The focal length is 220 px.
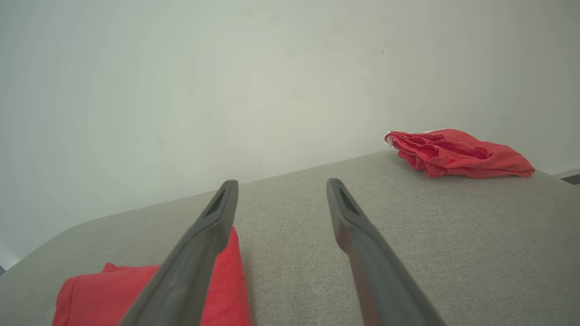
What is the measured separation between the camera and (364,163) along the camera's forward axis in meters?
0.456

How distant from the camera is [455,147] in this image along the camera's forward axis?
31.5 centimetres

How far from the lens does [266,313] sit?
0.211 m

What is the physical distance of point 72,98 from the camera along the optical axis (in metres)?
0.614

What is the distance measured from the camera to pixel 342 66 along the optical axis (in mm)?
571

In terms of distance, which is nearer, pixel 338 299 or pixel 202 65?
pixel 338 299

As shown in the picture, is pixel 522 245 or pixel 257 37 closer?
pixel 522 245

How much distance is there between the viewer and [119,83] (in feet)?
1.958

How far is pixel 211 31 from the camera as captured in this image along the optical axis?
0.546m

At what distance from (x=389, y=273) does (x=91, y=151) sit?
90.2 cm

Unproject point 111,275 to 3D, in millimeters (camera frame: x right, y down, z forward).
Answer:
(-195, 104, 235)

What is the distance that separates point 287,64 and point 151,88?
37.6 cm

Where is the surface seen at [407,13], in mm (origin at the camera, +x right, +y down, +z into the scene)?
(280, -404, 523)

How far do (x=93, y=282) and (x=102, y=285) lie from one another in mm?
17

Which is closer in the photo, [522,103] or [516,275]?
[516,275]

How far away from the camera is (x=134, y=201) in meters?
0.740

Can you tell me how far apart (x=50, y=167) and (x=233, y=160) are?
0.624 meters

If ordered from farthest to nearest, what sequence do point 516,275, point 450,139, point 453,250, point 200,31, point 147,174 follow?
1. point 147,174
2. point 200,31
3. point 450,139
4. point 453,250
5. point 516,275

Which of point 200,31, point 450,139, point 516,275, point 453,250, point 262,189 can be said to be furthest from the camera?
point 200,31

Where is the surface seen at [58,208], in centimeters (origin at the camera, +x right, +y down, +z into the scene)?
(-82.9, 9.9, 76.0)

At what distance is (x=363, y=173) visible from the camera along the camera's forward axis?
41.0cm

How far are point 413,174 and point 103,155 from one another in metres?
0.848

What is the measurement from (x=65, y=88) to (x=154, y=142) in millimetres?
288
